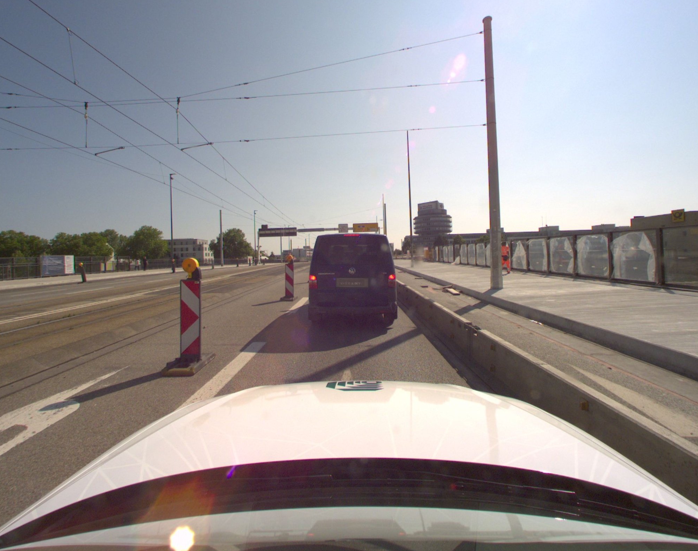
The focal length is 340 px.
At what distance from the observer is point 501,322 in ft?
24.6

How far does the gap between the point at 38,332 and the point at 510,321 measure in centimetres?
952

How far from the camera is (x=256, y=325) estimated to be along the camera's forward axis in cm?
743

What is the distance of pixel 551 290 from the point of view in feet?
35.8

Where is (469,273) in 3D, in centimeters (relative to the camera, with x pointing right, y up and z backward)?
(678, 13, -1903)

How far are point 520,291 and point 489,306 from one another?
5.67 ft

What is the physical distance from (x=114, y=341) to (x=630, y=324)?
9109mm

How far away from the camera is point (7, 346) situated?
211 inches

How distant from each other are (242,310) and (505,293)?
799 centimetres

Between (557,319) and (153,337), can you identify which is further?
(557,319)

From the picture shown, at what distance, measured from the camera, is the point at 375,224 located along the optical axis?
78004 millimetres

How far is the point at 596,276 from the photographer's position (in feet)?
44.5

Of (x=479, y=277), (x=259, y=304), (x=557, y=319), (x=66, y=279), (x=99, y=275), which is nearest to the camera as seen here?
(x=557, y=319)

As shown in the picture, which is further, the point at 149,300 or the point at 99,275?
the point at 99,275

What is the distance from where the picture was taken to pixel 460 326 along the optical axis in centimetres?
510

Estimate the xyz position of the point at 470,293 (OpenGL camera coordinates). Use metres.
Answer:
(4.46, -0.62, -12.53)

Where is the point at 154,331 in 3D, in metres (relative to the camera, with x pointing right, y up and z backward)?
(-3.91, -1.09, -6.92)

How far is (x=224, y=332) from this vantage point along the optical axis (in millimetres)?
6795

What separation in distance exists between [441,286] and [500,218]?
4643 millimetres

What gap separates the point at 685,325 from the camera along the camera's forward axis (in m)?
5.78

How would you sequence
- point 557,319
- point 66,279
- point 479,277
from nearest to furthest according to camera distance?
point 557,319, point 479,277, point 66,279

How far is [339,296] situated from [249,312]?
3.27 m

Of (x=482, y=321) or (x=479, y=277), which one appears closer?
(x=482, y=321)
